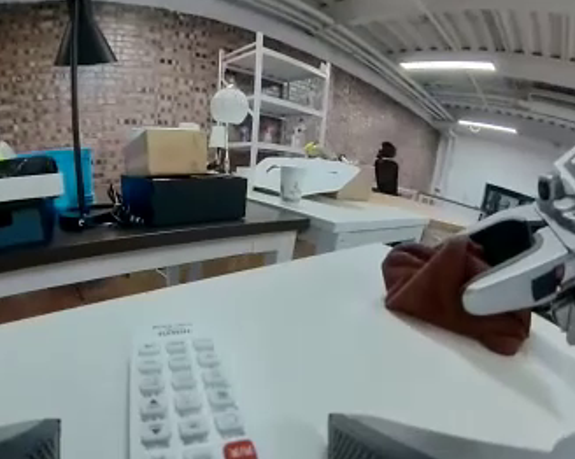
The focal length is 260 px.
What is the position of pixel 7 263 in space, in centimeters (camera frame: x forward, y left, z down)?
(22.5, 36.3, 2.5)

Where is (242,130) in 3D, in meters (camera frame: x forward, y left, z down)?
(2.759, 0.415, -1.027)

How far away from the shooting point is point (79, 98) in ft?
5.65

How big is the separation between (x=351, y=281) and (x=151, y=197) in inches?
12.80

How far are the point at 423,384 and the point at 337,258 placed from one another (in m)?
0.23

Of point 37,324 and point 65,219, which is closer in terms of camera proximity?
point 37,324

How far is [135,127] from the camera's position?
2.11m

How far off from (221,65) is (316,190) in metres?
2.25

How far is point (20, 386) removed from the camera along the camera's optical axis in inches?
2.73

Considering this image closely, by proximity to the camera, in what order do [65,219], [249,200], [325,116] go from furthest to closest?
[325,116]
[249,200]
[65,219]

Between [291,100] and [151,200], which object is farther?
[291,100]

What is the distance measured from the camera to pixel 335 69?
3.76 m

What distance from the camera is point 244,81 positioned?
2733 millimetres

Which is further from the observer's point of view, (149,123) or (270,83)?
(270,83)

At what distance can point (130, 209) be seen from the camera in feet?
1.58

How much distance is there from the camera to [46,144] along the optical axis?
1.59 m

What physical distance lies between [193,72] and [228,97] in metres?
1.95

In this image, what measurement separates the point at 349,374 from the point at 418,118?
6.69 metres

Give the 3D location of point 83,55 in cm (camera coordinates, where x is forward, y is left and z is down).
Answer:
(38.8, 34.9, -36.6)

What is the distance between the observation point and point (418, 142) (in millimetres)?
5980

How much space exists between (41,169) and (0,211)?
0.293ft

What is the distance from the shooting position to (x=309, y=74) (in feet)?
8.91

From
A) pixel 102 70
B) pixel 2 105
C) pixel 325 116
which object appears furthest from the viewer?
pixel 325 116
